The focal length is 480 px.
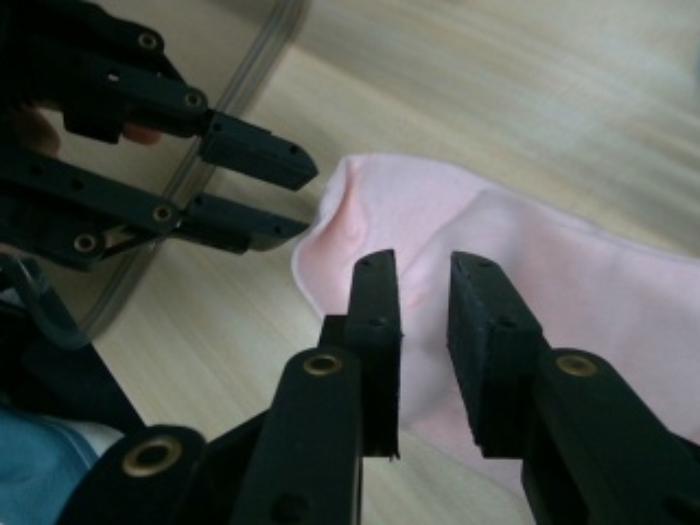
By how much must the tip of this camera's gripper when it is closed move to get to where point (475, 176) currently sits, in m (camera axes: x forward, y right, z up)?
(0.057, 0.029, 0.037)

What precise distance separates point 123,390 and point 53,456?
2.05 inches

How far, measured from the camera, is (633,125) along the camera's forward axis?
0.480 feet

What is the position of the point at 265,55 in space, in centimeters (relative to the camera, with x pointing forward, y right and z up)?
(23.1, -4.0, 10.0)

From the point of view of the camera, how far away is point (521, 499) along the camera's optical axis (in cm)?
14.3

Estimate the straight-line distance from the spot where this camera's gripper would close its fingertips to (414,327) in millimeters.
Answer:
55

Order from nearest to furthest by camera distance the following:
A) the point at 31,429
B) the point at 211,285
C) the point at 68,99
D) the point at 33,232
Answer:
the point at 33,232 → the point at 68,99 → the point at 211,285 → the point at 31,429

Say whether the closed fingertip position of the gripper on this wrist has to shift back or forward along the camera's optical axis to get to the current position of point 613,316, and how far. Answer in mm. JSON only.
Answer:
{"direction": "forward", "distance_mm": 28}

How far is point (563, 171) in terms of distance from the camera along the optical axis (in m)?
0.154

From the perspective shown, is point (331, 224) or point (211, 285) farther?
point (211, 285)

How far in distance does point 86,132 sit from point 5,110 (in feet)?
0.100

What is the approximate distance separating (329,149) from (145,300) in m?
0.119

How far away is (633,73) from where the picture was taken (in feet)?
0.489

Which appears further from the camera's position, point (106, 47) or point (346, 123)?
point (346, 123)

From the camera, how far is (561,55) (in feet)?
0.531

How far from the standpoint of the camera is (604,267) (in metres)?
0.143

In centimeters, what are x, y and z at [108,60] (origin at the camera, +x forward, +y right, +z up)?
(14.9, -7.3, 6.2)

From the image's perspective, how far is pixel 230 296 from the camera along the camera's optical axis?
214mm

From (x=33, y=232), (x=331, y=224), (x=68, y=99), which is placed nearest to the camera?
(x=33, y=232)

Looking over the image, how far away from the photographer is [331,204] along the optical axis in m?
0.185

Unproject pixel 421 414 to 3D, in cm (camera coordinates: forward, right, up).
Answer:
(16.3, 2.5, -5.3)

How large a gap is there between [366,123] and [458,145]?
1.66 inches

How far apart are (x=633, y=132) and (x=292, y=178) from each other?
11.7 centimetres

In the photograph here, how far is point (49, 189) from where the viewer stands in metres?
0.132

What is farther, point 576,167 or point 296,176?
point 296,176

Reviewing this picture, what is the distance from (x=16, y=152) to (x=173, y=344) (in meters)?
0.117

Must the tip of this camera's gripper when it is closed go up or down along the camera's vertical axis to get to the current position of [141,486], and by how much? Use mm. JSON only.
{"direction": "down", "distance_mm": 18}
